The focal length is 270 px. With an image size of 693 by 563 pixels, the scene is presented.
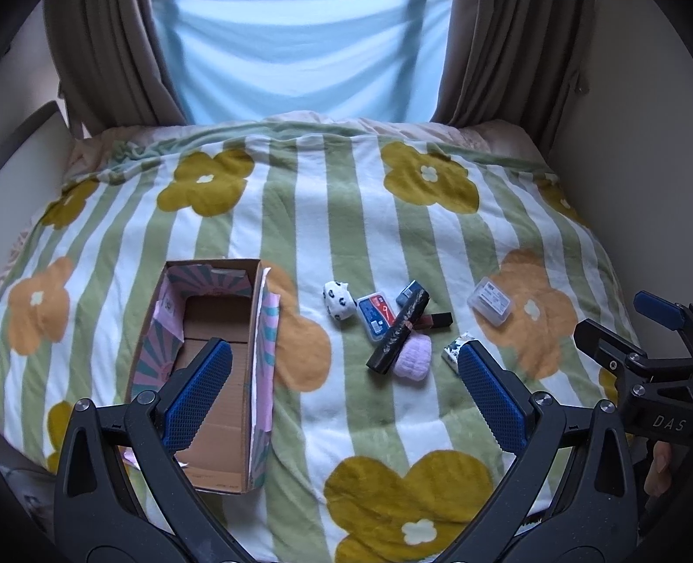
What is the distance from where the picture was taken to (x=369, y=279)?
1.581ft

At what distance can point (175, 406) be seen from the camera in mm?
65

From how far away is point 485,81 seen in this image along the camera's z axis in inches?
24.85

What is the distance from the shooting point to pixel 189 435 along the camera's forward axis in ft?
0.224

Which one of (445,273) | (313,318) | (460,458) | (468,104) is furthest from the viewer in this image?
(468,104)

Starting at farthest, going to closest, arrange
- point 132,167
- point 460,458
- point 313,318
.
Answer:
point 132,167, point 313,318, point 460,458

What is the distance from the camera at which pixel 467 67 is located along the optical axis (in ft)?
1.928

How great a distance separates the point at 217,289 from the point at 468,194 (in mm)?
575

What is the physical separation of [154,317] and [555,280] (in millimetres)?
769

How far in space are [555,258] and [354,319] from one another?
1.597ft

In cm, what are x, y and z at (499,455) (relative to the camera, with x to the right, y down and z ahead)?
(21.8, 25.4, 28.2)

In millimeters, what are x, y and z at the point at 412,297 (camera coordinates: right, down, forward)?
(103, 25, 410)

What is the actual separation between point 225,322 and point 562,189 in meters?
1.176

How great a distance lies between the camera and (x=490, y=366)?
8.6 centimetres

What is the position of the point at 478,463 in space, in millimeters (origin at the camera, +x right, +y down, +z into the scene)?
(183, 259, 280)

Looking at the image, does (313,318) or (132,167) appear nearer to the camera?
(313,318)

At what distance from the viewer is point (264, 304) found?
0.372 m

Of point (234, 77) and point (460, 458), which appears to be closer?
point (460, 458)

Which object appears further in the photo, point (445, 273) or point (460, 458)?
point (445, 273)

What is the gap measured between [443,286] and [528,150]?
692 mm

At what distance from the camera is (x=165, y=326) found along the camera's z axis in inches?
12.93

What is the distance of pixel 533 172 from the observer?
2.275 feet

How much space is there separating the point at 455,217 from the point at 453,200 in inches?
2.69
